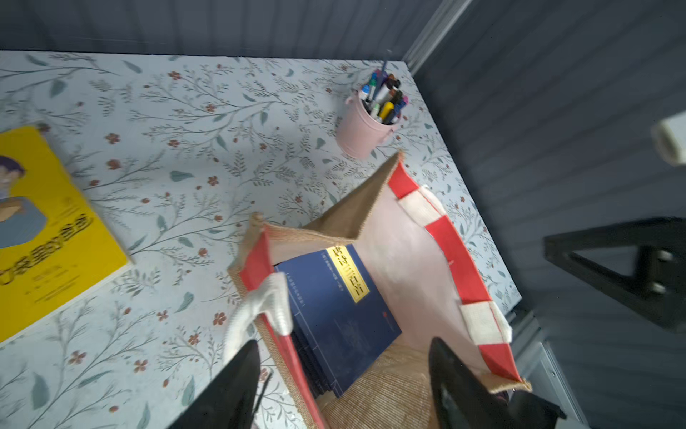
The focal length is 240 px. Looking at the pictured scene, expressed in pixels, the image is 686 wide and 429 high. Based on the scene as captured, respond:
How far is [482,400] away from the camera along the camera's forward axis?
2.51 inches

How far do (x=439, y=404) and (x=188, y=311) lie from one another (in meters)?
0.35

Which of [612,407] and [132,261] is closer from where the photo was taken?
[132,261]

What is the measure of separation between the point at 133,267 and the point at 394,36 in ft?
2.35

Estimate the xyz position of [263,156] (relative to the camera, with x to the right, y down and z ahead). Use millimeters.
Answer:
(-145, -100, 444)

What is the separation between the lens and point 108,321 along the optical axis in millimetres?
294

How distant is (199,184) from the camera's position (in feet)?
1.25

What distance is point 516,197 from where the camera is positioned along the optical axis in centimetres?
58.5

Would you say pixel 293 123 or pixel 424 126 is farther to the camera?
pixel 424 126

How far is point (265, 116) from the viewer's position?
47.2 cm

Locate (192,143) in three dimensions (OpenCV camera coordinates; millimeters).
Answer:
(-247, -109, 397)

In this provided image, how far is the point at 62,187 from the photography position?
29.9 cm

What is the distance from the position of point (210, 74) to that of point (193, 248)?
0.31 meters

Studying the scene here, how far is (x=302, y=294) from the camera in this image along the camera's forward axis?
320mm

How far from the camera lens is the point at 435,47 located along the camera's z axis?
661 mm

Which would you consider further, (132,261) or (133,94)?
(133,94)

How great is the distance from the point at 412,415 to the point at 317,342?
130mm

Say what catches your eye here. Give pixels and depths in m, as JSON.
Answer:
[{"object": "blue books", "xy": [334, 296], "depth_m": 0.337}]
